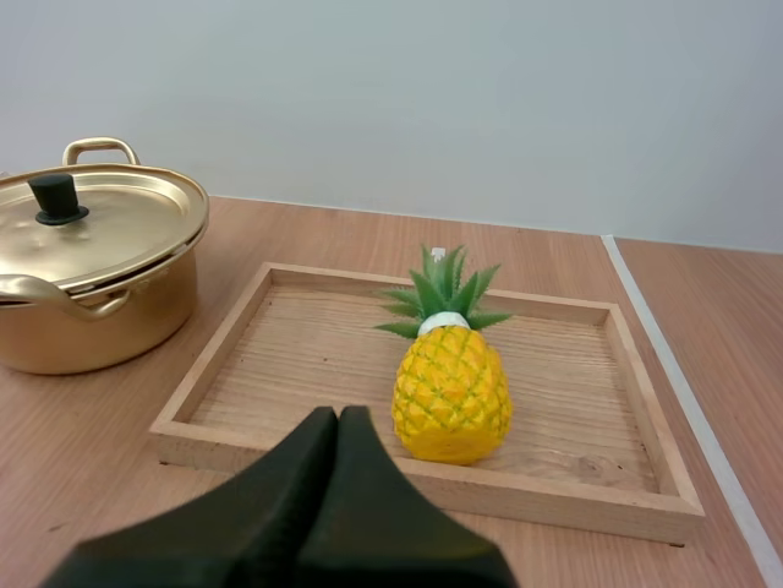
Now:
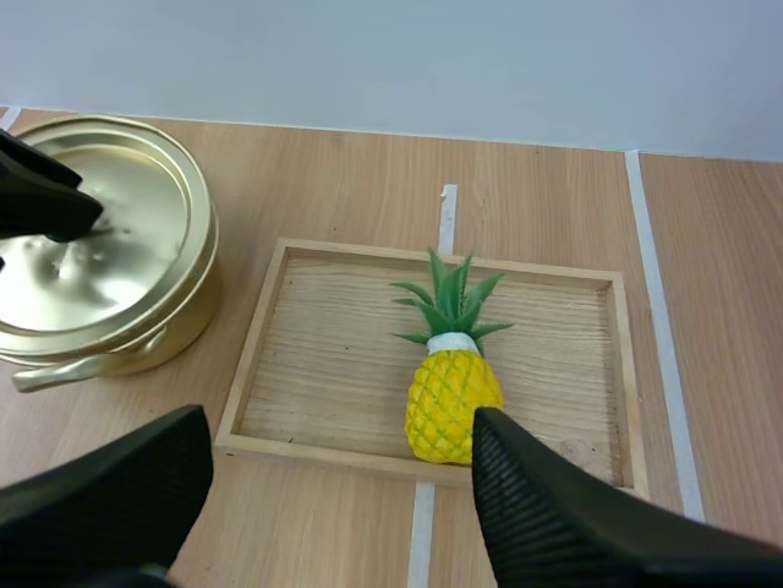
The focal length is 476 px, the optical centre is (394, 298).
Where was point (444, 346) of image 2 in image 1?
[438, 323]
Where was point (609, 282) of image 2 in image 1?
[607, 311]
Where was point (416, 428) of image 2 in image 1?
[406, 395]
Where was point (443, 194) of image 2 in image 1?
[432, 253]
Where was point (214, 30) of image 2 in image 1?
[235, 104]
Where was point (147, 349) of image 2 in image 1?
[101, 312]
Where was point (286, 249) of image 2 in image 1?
[271, 271]
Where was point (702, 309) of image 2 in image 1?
[707, 350]
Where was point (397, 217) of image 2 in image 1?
[385, 267]
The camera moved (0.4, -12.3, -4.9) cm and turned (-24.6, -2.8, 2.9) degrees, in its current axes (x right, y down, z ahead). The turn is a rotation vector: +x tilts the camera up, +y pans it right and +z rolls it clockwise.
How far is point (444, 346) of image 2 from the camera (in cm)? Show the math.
Same point in image 1: (438, 323)
Lens distortion: small
Corrected for the turn = (438, 323) rotated by (24.6, 2.8, -2.9) degrees = (462, 106)
Shift in y = 106 − 346 = -240 px
Pixels from centre = 106 − 298 = -192 px
Depth = (focal length × move down − pixels from centre × move ahead) ÷ shift = (476 × (-12.3) − (-192) × (-4.9)) ÷ (-240) = (-5854.8 − 940.8) ÷ (-240) = -6795.6 ÷ (-240) = 28.3 cm
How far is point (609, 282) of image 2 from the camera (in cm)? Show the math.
Same point in image 1: (607, 311)
Lens distortion: small
Corrected for the turn = (607, 311) rotated by (24.6, 2.8, -2.9) degrees = (652, 80)
Shift in y = 80 − 282 = -202 px
Pixels from centre = 80 − 298 = -218 px
Depth = (focal length × move down − pixels from centre × move ahead) ÷ shift = (476 × (-12.3) − (-218) × (-4.9)) ÷ (-202) = (-5854.8 − 1068.2) ÷ (-202) = -6923 ÷ (-202) = 34.3 cm
